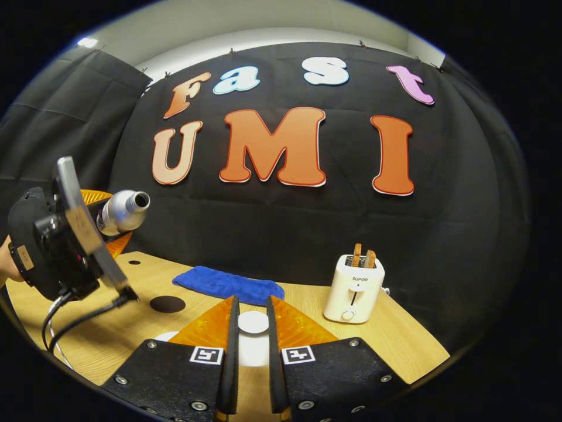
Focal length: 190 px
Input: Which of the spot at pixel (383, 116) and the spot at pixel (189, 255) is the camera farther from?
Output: the spot at pixel (189, 255)
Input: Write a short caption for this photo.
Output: Robot gripper at a wooden table beneath colorful letters
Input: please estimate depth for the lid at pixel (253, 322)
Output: 10.5 cm
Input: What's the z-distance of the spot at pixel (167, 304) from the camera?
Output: 34.9 cm
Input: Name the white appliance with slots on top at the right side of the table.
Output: A toaster
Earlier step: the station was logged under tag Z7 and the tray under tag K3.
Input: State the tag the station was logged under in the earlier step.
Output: Z7
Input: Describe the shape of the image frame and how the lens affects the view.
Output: The view is a rounded fisheye image with black corners and curved distortion.
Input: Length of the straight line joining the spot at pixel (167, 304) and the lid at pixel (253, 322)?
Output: 40.0 cm
